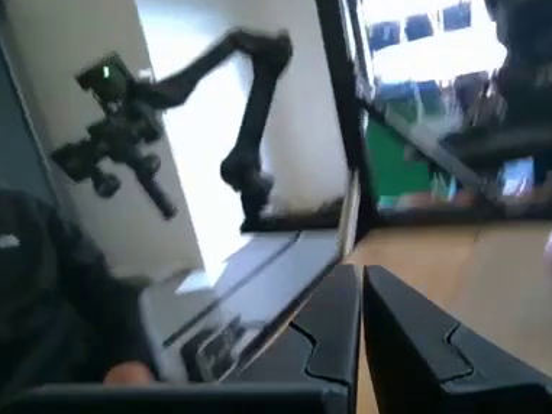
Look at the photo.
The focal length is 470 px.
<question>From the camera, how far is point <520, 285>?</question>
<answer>50.1 cm</answer>
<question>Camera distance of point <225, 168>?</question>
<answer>92.7 cm</answer>
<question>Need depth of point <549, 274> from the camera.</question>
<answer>50.8 cm</answer>
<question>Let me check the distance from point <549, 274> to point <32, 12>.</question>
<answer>264.5 cm</answer>
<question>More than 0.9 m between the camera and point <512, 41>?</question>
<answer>no</answer>
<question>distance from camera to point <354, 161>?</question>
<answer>79.6 cm</answer>
